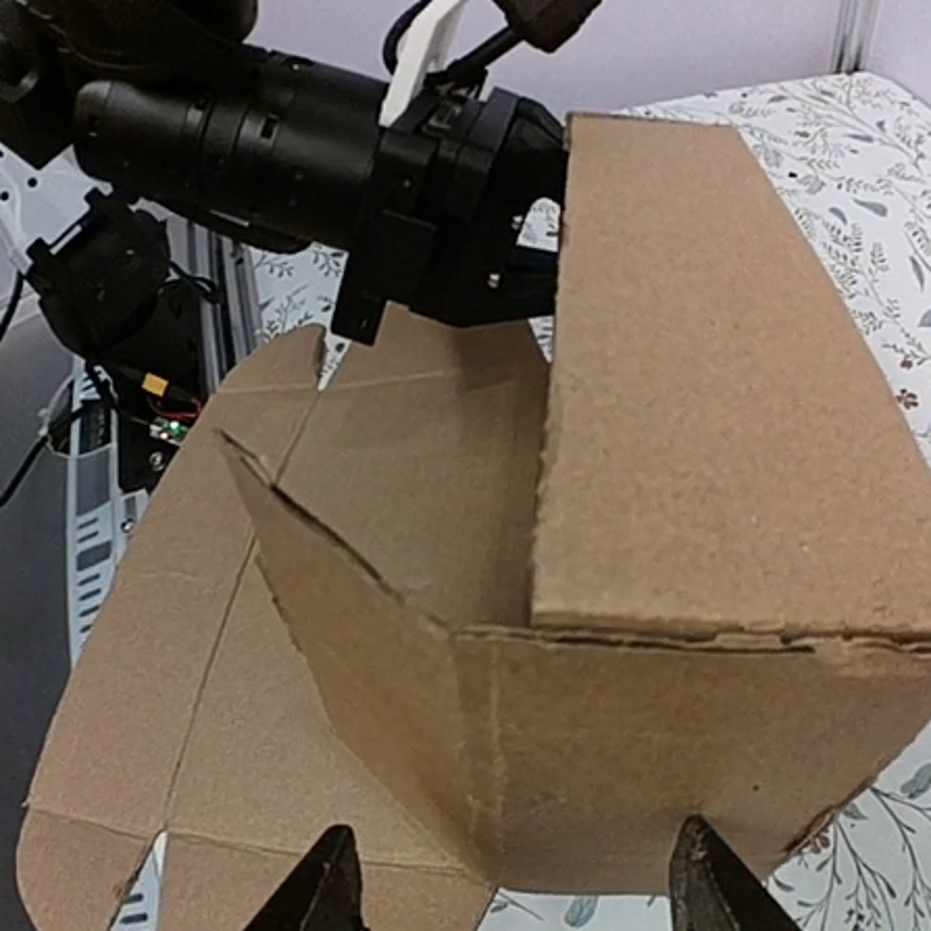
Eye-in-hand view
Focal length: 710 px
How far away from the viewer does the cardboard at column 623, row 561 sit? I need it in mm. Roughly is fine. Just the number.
67
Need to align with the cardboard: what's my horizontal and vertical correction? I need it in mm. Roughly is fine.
right by 10, up by 52
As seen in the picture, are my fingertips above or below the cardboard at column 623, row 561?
below
